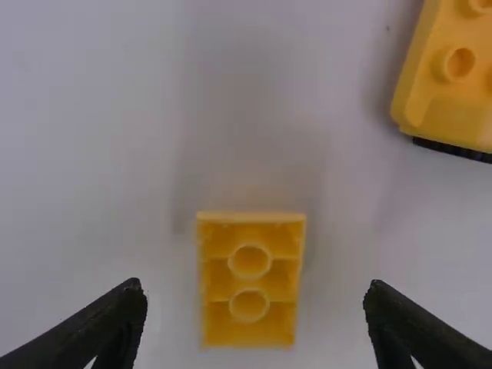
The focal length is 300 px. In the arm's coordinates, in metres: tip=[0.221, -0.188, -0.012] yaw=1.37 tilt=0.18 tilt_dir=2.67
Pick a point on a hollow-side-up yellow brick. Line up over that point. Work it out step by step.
Hollow-side-up yellow brick: at (251, 298)
Spot straight below the gripper: (254, 296)
Offset right in the image ≈ -0.001 m
Offset up in the image ≈ -0.001 m
Image right, in the arm's axes = (cos(yaw), sin(yaw)) = (cos(1.37), sin(1.37)) = (0.199, 0.980)
Image up, in the arm's axes = (-sin(yaw), cos(yaw)) = (-0.980, 0.199)
Move = offset right × image right + offset up × image up = -0.001 × (0.199, 0.980) + (-0.001) × (-0.980, 0.199) = (0.001, -0.001) m
Target = tip + move = (0.221, -0.188) + (0.001, -0.001) = (0.222, -0.189) m
Distance to move = √(0.001² + (-0.001)²) = 0.001 m
Lined up already (within 0.02 m)? 0.001 < 0.02, so yes
